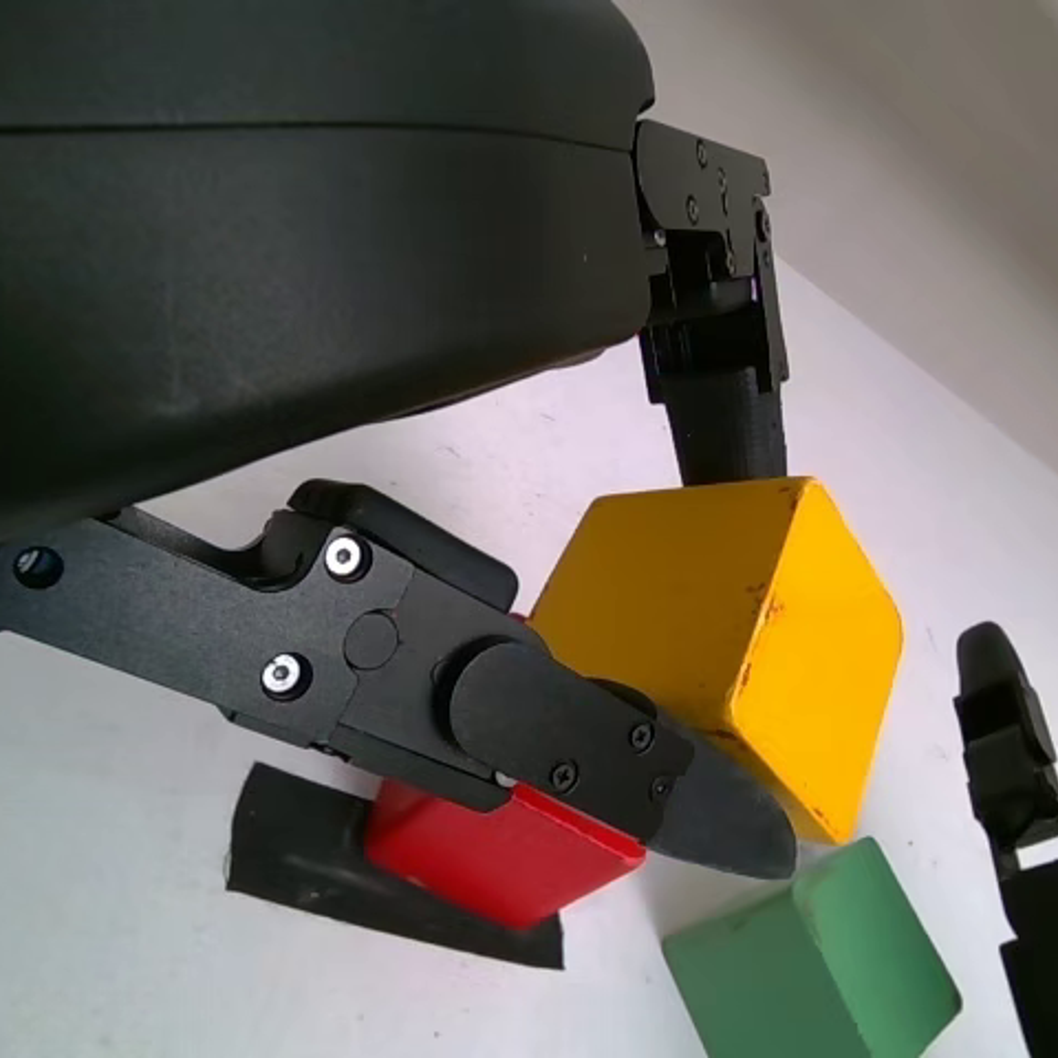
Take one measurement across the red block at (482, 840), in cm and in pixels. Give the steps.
Physical size ~ 5.0 cm
Opposite edges: (381, 791), (587, 892)
Size in the image = sqrt((587 - 381)**2 + (892 - 791)**2) = 229 px
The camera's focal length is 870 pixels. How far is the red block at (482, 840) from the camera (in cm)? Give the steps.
Depth = focal length * physical size / size in the image = 870 * 5.0 / 229 = 19.0 cm
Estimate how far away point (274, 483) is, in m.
0.226
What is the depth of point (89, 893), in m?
0.154
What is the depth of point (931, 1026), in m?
0.209
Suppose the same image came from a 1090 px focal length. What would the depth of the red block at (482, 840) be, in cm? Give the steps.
Depth = focal length * physical size / size in the image = 1090 * 5.0 / 229 = 23.8 cm
